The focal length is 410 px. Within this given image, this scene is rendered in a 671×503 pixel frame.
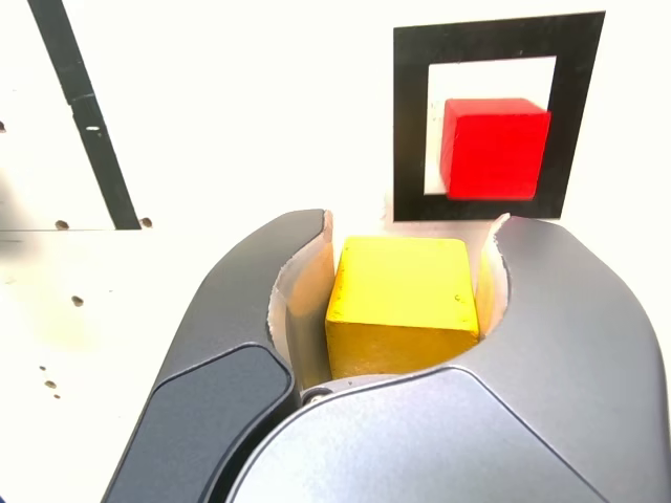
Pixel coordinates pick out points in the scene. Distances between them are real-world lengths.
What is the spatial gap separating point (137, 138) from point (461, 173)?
189 mm

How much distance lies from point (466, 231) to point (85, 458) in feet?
1.478

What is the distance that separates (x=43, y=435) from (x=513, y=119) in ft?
1.665

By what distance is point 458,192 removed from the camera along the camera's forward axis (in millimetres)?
197

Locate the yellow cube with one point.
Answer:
(401,303)

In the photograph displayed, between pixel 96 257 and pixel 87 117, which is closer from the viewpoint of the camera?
pixel 87 117

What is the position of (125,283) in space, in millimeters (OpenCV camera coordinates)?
(-154, 23, 303)

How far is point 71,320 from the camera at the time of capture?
32.9 centimetres

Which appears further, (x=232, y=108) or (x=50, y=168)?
(x=50, y=168)

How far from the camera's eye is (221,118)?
0.234 m

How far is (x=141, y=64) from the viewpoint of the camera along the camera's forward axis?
0.224 m

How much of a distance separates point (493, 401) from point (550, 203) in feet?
0.700

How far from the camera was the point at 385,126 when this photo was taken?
22.5 cm

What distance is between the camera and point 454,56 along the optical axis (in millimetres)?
204

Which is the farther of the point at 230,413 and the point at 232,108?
the point at 232,108

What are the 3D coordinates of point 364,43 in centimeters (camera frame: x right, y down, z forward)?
(1.6, -10.6, 20.6)

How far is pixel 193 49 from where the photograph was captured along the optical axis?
8.54 inches

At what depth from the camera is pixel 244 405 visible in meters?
0.064

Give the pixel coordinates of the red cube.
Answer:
(495, 147)
